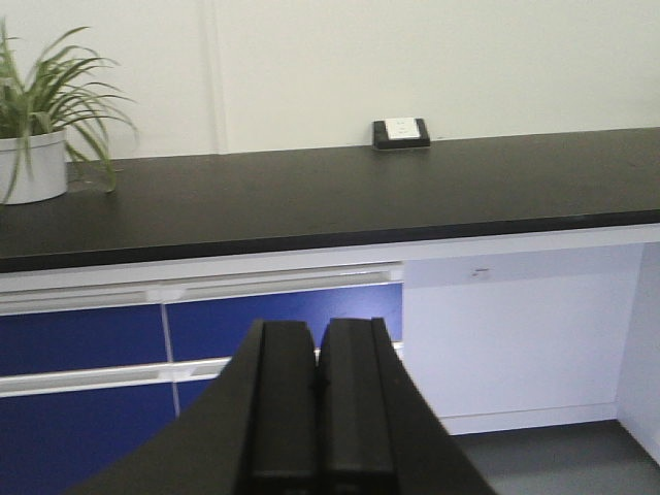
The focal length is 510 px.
(1) Which sits closer to the camera, point (131,355) or point (628,420), in this frame?
Solution: Point (131,355).
(2) What's the spatial distance between point (131,355) and point (415,309)? Round it.
Solution: Roughly 0.7 m.
(3) Quick one: depth of point (499,74)? Round it.
Solution: Roughly 1.4 m.
(4) Point (97,86) — depth? Round it.
Solution: Roughly 1.3 m.
